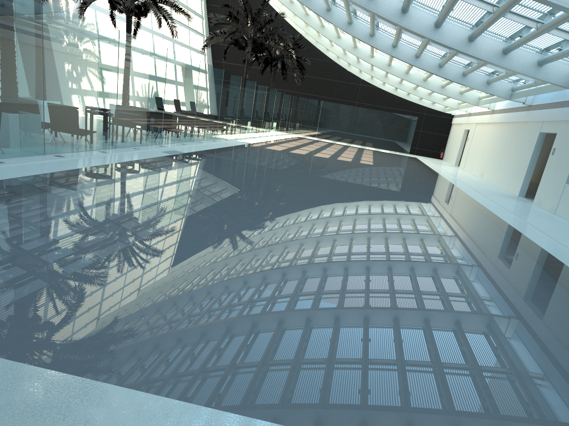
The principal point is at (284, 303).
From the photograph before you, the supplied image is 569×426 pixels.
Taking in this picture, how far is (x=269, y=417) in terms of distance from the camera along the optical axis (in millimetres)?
2694

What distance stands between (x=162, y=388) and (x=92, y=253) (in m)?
2.50

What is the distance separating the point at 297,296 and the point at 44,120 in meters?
7.50

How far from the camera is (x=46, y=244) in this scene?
477 centimetres

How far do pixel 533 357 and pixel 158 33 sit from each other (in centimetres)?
3020

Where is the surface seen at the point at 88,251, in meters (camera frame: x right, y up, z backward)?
(-1.93, 0.51, -4.78)

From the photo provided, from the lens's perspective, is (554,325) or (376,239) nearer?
(554,325)

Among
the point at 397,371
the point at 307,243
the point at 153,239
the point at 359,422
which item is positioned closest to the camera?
the point at 359,422

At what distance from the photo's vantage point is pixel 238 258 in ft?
17.6

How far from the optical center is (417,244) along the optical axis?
7502 millimetres

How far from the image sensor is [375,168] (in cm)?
1989

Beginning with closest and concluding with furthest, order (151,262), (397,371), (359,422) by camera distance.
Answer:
1. (359,422)
2. (397,371)
3. (151,262)

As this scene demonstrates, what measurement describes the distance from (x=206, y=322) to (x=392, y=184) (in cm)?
1272

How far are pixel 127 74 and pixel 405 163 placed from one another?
17.8 metres

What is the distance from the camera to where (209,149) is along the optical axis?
636 inches

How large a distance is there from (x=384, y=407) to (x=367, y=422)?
0.23 metres

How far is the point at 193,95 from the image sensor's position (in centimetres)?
1641

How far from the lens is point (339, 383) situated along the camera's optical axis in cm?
317

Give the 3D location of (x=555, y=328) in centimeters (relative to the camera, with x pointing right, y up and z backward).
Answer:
(274, -25, -489)

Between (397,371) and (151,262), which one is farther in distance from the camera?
(151,262)

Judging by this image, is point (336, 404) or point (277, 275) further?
point (277, 275)

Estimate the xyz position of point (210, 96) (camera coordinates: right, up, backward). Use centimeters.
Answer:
(-277, 774, -1811)

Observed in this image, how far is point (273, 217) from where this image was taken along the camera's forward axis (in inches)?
302
